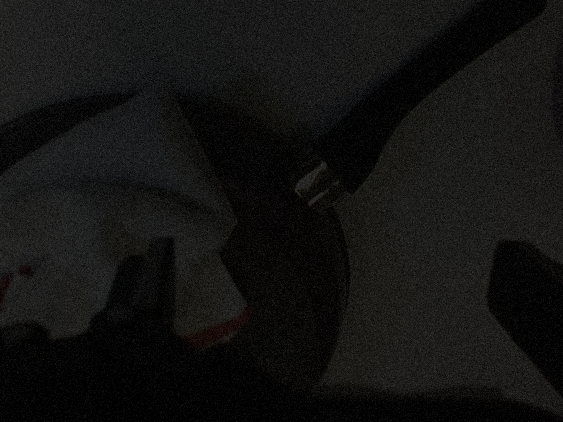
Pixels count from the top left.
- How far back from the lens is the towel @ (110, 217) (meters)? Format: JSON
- {"value_m": 0.275}
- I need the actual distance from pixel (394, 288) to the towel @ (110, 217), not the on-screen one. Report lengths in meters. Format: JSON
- {"value_m": 0.250}
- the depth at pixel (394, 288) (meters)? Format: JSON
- {"value_m": 0.451}
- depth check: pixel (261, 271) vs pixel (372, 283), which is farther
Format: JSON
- {"value": "pixel (372, 283)"}
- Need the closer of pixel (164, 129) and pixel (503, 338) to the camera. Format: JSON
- {"value": "pixel (164, 129)"}
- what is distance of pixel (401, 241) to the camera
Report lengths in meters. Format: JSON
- {"value_m": 0.436}
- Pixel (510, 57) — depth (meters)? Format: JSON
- {"value_m": 0.397}
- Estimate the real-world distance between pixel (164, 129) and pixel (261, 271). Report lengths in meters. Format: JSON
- {"value_m": 0.101}
